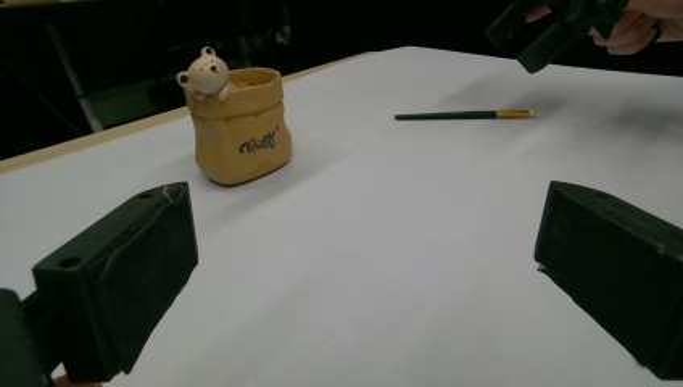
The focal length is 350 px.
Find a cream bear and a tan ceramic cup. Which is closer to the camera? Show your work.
Cream bear: at (202, 79), depth ≈ 23.9 cm
Tan ceramic cup: at (242, 137), depth ≈ 27.4 cm
Comparison: 23.9 < 27.4
Closer: cream bear
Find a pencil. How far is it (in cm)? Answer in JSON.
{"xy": [476, 115], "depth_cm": 38.6}
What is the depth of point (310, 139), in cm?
36.3
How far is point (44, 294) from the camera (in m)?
0.057
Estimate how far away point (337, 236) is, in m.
0.235
